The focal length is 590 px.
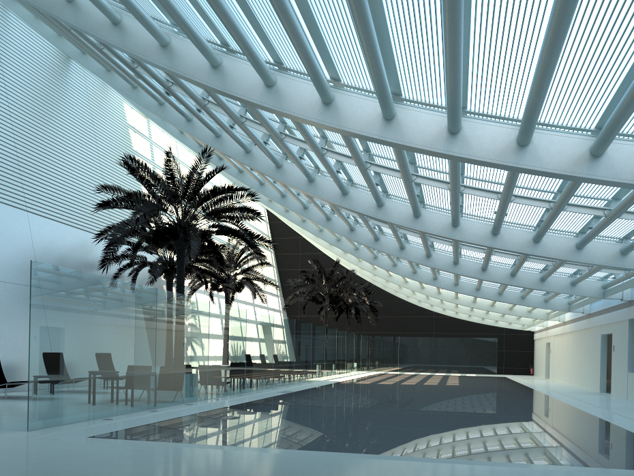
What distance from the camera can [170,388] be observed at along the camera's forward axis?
13.3 m

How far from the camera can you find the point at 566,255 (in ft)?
45.7

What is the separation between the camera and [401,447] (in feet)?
27.0

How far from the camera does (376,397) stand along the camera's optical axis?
58.4ft

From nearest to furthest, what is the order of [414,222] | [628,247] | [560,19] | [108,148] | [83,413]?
[560,19]
[83,413]
[628,247]
[414,222]
[108,148]

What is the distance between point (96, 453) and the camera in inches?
278

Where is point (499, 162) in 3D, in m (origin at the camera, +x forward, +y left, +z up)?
(8.56, -2.52, 1.01)

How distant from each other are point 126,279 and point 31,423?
1610 centimetres

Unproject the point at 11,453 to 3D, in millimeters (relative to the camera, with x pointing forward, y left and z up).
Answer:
(6941, 3749, -2597)

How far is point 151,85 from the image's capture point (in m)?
14.8

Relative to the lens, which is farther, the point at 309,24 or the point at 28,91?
the point at 28,91

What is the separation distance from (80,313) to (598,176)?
8.45m

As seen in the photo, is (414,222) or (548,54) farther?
(414,222)

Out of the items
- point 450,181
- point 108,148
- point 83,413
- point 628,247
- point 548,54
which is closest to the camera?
point 548,54

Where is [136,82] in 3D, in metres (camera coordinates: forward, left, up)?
(15.82, 4.49, 3.77)

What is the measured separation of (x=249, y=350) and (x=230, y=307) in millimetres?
2088

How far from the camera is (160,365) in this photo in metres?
13.0

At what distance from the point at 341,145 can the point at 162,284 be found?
56.8 feet

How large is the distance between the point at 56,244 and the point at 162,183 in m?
7.98

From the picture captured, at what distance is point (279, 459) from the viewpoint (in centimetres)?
684

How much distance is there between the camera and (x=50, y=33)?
60.3 feet

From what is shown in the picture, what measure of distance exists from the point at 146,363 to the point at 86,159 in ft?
47.1

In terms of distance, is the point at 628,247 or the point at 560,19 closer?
the point at 560,19
